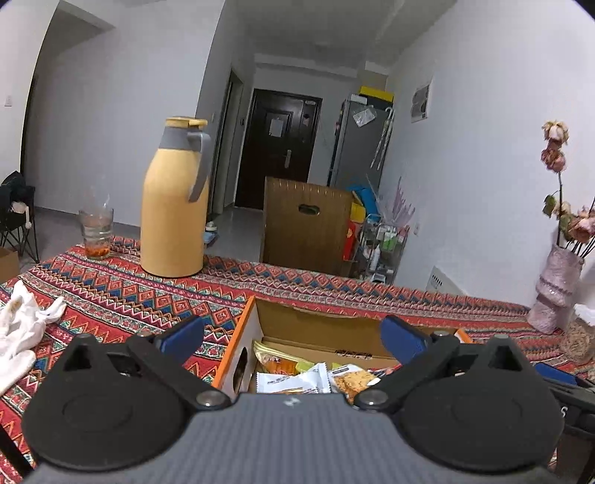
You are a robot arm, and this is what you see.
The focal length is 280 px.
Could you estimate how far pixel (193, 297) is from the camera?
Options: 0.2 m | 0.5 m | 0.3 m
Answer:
0.5 m
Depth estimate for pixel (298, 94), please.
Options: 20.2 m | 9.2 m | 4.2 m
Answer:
4.2 m
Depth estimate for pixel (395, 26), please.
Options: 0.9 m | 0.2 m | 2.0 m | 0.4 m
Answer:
2.0 m
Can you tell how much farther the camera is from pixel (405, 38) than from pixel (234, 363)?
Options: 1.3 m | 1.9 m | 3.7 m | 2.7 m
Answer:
1.9 m
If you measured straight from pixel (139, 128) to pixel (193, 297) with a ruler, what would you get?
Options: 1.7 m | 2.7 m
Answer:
2.7 m
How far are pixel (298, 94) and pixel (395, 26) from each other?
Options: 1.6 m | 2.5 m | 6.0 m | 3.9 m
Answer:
2.5 m
